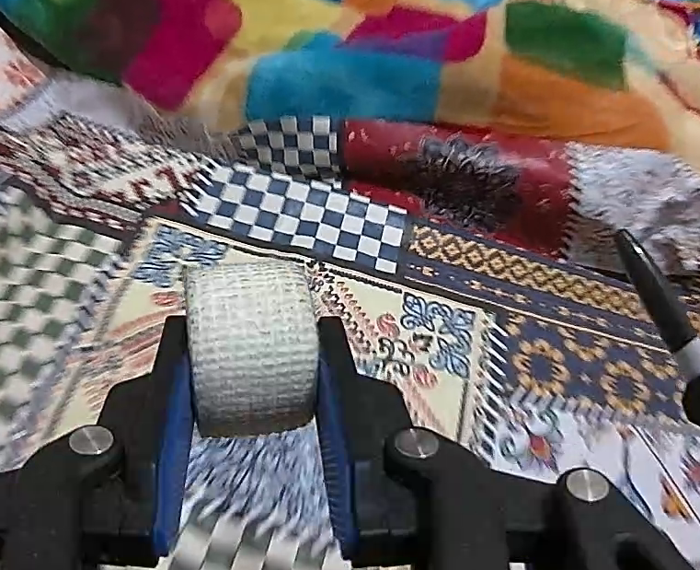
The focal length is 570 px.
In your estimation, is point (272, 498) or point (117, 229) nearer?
point (272, 498)

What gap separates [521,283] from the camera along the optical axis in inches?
15.81

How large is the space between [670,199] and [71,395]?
1.648 ft

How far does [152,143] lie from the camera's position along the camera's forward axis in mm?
520

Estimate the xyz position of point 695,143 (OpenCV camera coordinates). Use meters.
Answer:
(0.354, -0.123, 0.479)

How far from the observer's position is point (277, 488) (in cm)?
28.3

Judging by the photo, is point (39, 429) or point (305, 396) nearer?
point (305, 396)

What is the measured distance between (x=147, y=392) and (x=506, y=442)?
27.9 cm

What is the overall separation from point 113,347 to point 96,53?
0.366m

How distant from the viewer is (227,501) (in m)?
0.272

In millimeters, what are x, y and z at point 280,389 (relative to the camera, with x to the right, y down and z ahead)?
(-13, 20, 106)

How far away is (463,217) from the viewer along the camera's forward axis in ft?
1.619

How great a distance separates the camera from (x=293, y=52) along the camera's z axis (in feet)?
1.605

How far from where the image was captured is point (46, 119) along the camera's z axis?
51.1cm

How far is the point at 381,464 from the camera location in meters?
0.082

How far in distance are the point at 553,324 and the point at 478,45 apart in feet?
0.817

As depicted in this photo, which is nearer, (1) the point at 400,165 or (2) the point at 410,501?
(2) the point at 410,501

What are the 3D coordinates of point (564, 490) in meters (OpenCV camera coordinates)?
(0.032, 0.031, 0.076)

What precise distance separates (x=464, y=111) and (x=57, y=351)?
375 millimetres

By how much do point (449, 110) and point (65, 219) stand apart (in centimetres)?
32.6

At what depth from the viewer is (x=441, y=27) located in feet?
1.575

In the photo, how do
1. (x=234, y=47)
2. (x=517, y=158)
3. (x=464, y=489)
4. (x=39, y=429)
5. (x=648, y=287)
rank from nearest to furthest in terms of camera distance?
(x=464, y=489)
(x=648, y=287)
(x=39, y=429)
(x=517, y=158)
(x=234, y=47)

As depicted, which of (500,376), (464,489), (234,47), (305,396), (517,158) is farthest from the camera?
(234,47)
